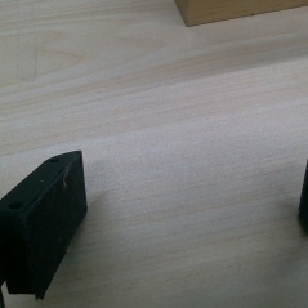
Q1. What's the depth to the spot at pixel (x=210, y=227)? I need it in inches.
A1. I'd say 3.8 inches.

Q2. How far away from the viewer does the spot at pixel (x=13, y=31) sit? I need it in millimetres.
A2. The camera is 155 millimetres from the spot at pixel (x=13, y=31).

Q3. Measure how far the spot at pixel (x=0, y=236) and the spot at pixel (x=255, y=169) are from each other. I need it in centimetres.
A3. 8.6 centimetres

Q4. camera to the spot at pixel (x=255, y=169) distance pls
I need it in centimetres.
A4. Somewhere near 10.7 centimetres.

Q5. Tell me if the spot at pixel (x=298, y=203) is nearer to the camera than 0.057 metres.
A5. No.

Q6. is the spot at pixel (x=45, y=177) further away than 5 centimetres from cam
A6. Yes.

